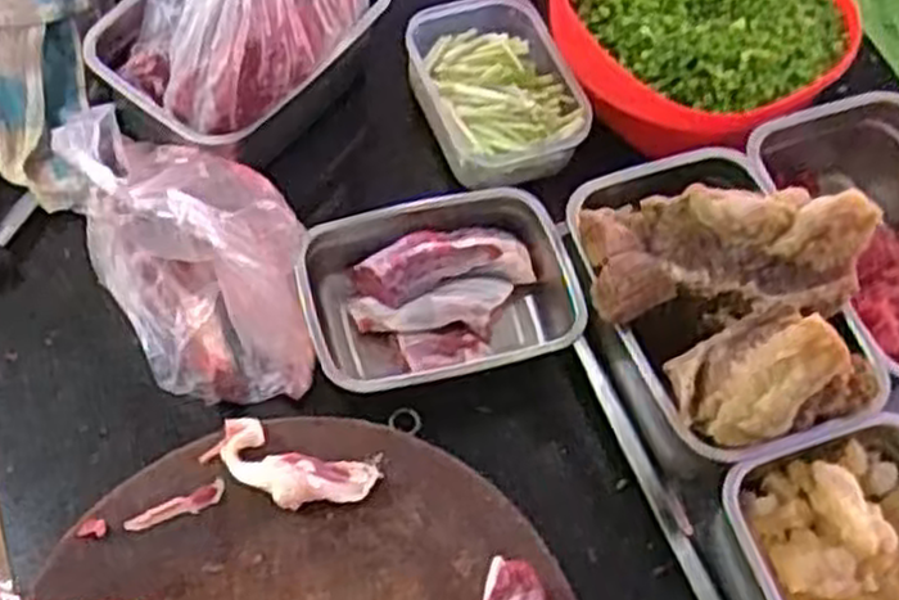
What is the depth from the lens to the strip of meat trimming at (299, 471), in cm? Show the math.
Edges: (214, 446), (369, 495)
True span across the view ≈ 9.9 cm
Span in pixels = √((369 − 214)² + (495 − 446)²) = 163 px
Focal length ≈ 990 px
Distance from the camera = focal length × true span / span in pixels = 990 × 9.9 / 163 = 60.1 cm
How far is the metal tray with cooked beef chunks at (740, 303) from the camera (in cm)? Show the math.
Edges: (567, 220), (881, 220)
True span across the view ≈ 19.7 cm
Span in pixels = 881 − 567 = 314 px
Distance from the camera = focal length × true span / span in pixels = 990 × 19.7 / 314 = 62.1 cm
